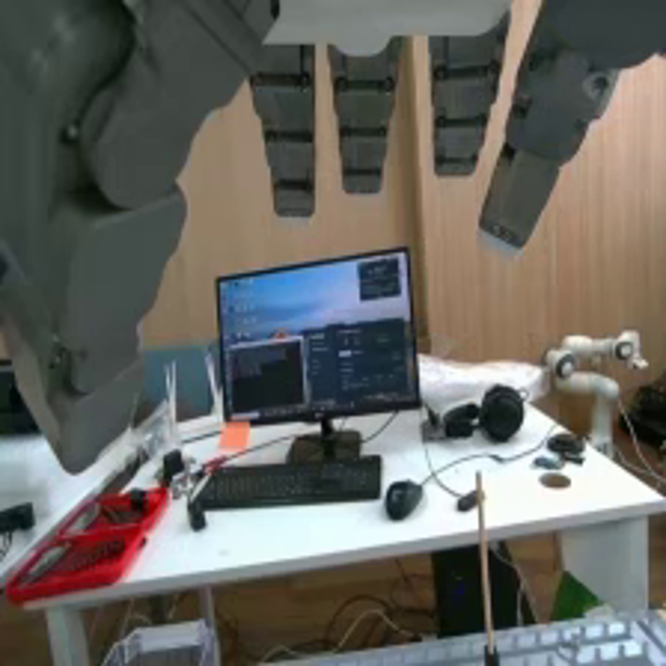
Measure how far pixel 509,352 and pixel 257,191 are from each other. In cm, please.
roughly 187.6 centimetres
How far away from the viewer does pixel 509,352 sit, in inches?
roughly 105.6 inches
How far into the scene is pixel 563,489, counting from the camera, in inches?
roughly 32.2 inches
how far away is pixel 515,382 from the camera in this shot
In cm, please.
roughly 116.0 centimetres
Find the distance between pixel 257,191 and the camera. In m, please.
roughly 2.771 metres
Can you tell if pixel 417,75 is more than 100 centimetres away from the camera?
yes
